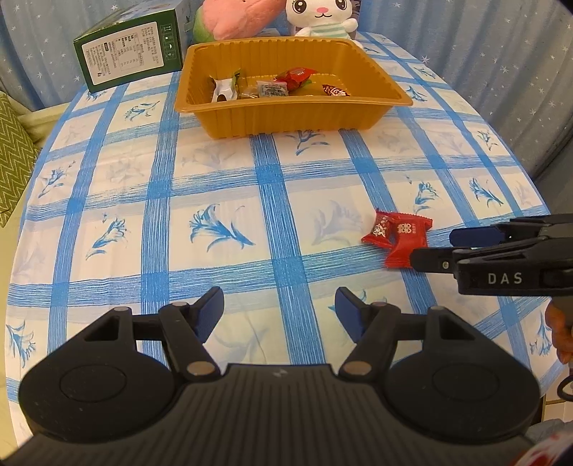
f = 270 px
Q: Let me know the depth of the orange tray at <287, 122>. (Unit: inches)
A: 11.6 inches
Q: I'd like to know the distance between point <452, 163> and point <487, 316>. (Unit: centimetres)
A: 21.8 centimetres
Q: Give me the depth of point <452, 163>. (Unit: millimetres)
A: 316 millimetres
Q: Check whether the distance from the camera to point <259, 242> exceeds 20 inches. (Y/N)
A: N
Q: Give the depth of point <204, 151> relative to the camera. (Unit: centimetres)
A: 29.9 centimetres
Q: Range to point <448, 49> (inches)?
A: 22.5 inches
